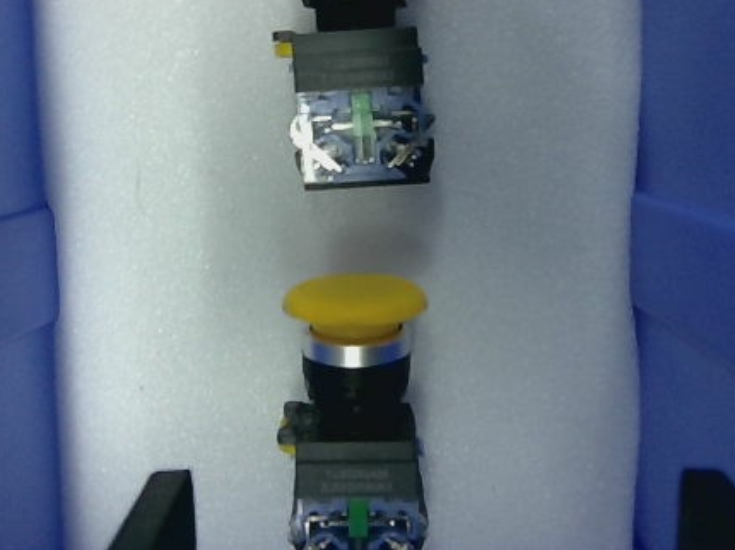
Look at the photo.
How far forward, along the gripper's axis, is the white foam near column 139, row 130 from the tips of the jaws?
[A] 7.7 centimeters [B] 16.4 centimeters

[A] 7.7 centimeters

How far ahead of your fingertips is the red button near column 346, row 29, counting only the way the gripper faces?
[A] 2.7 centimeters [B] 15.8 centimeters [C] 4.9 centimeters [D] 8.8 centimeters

[C] 4.9 centimeters

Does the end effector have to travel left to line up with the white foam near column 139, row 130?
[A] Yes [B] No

[A] Yes

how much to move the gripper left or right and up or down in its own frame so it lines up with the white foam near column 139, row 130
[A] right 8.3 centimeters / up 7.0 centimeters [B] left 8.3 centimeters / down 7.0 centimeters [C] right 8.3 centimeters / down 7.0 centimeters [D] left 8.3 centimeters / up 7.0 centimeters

[D] left 8.3 centimeters / up 7.0 centimeters

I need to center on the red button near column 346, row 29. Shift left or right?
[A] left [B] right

[A] left

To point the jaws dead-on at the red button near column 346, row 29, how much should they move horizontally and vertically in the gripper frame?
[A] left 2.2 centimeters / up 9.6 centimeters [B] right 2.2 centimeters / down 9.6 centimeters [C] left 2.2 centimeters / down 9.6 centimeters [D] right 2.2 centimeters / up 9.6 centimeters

[A] left 2.2 centimeters / up 9.6 centimeters

